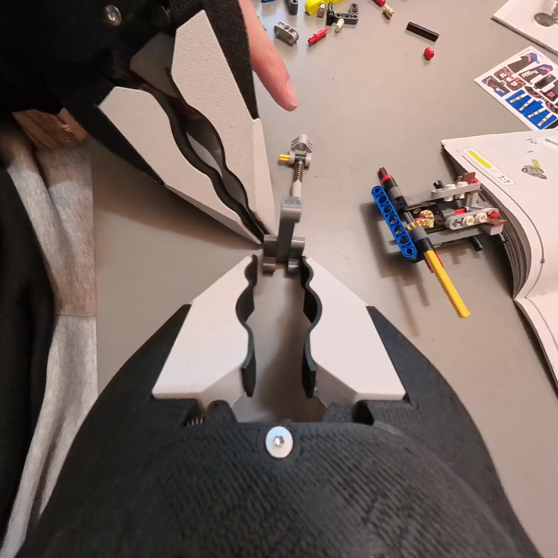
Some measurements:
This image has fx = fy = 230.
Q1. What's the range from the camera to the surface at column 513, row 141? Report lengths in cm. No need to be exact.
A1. 19cm, roughly.

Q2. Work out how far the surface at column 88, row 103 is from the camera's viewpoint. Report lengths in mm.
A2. The surface at column 88, row 103 sits about 109mm away.

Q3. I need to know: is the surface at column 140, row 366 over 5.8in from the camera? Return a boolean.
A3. False

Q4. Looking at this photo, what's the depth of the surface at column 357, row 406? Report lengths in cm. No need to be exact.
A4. Looks like 6cm.

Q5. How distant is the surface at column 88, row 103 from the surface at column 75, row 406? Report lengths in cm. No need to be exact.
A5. Estimated: 20cm.

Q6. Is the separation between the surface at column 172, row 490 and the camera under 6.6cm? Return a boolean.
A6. True

